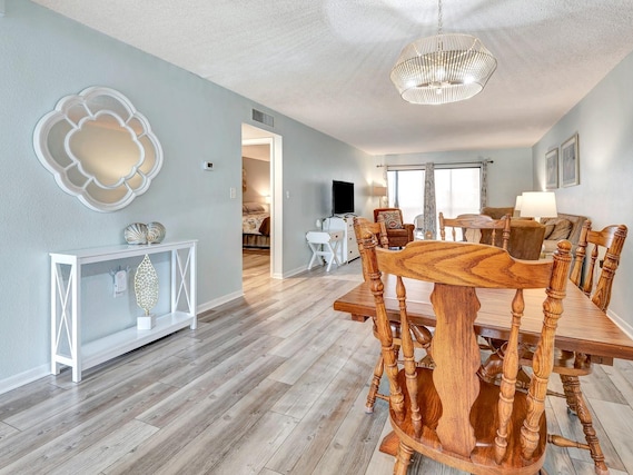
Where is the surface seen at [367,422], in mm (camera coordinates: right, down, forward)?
(245, 881, 1692)

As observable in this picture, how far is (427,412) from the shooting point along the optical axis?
1.05 m

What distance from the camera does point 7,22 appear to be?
2.00 m

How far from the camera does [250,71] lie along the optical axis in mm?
3171

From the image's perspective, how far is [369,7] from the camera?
211 cm

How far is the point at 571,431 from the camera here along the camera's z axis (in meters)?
1.60

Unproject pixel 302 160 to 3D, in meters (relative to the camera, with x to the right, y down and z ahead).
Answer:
(-0.21, -1.14, 5.28)

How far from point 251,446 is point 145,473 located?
414 millimetres

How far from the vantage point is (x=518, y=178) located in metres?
7.47

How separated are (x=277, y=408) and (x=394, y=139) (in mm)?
5617

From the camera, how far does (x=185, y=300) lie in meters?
3.23

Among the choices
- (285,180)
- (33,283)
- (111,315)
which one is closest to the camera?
(33,283)

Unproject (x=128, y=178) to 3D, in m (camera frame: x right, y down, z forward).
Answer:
(-1.38, -0.43, 2.63)

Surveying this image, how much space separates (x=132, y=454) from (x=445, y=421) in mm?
1316

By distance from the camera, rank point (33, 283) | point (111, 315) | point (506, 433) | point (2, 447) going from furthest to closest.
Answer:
1. point (111, 315)
2. point (33, 283)
3. point (2, 447)
4. point (506, 433)

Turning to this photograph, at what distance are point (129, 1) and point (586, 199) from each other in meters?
4.57

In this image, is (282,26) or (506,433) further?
(282,26)

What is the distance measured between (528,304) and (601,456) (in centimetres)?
65

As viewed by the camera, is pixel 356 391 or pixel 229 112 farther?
pixel 229 112

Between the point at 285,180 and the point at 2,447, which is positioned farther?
the point at 285,180

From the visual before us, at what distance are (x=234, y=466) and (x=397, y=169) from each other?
795cm

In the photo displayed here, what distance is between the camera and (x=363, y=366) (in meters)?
2.27

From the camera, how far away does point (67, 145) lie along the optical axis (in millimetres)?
2268
